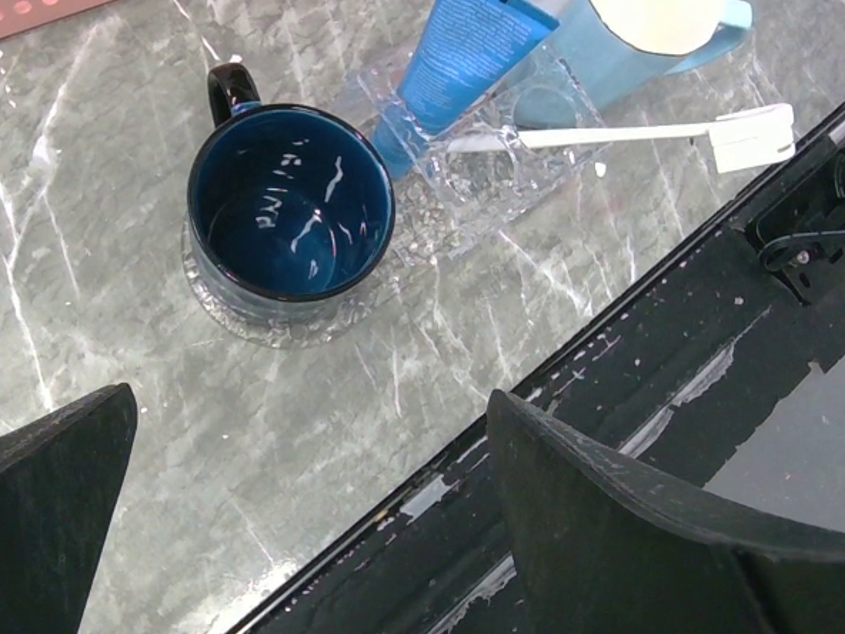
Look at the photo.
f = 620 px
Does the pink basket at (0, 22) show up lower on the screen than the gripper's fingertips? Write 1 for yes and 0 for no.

0.

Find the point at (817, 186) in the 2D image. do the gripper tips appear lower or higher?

The gripper tips are lower in the 2D image.

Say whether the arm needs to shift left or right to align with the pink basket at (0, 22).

Confirmed: left.

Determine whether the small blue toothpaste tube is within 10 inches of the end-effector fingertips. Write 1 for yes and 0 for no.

1

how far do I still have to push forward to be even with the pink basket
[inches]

I'd say 9.9 inches.

